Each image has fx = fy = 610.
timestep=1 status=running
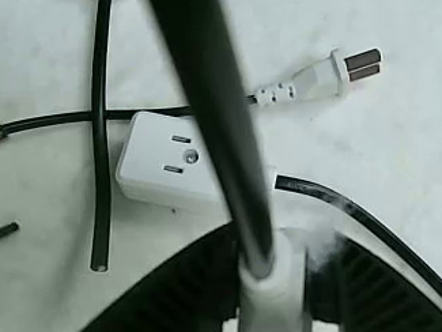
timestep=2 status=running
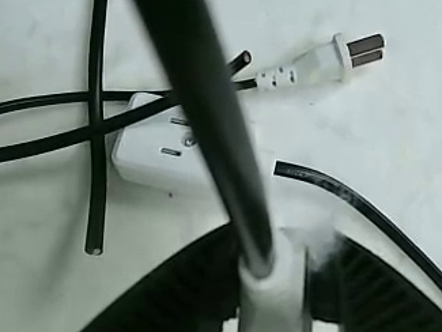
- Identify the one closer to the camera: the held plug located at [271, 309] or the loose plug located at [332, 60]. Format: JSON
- {"estimate": "held plug"}
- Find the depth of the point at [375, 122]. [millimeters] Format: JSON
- {"estimate_mm": 237}
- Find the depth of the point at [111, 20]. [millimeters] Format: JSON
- {"estimate_mm": 257}
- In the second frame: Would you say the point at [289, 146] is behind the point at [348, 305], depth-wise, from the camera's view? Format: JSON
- {"estimate": true}
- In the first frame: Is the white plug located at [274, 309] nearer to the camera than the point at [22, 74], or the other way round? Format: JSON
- {"estimate": "white plug located at [274, 309]"}
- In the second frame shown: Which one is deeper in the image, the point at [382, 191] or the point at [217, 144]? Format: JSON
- {"estimate": "point at [382, 191]"}
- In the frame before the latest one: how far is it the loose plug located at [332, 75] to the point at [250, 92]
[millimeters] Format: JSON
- {"estimate_mm": 35}
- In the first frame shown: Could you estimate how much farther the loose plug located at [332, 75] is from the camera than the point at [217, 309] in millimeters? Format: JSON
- {"estimate_mm": 125}
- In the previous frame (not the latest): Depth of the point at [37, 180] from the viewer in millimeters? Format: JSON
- {"estimate_mm": 241}
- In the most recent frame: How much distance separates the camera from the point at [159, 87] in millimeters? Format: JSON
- {"estimate_mm": 245}
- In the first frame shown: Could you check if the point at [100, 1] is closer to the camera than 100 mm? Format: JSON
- {"estimate": false}
